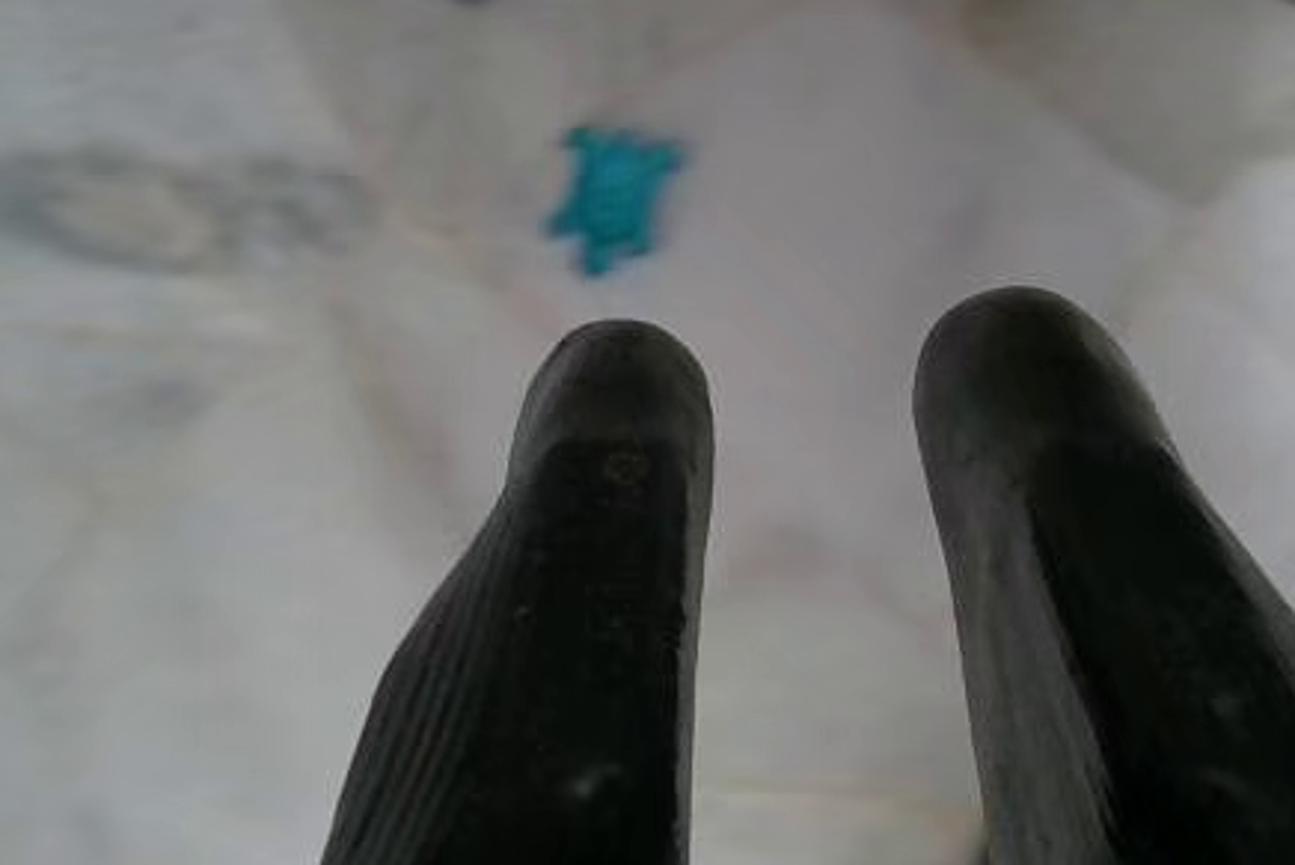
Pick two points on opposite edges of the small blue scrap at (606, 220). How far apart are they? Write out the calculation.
Physical size ≈ 9.2 cm
Endpoints: (595, 273), (628, 129)
Size in the image = √((628 - 595)² + (273 - 129)²) = 148 px
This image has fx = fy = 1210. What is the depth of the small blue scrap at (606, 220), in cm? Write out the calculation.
Distance = focal length × physical size / size in the image = 1210 × 9.2 / 148 = 75.2 cm
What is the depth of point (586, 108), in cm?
75.1
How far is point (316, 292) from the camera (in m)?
0.730
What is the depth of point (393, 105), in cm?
76.4
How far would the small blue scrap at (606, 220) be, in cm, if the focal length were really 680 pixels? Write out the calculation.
Distance = focal length × physical size / size in the image = 680 × 9.2 / 148 = 42.3 cm
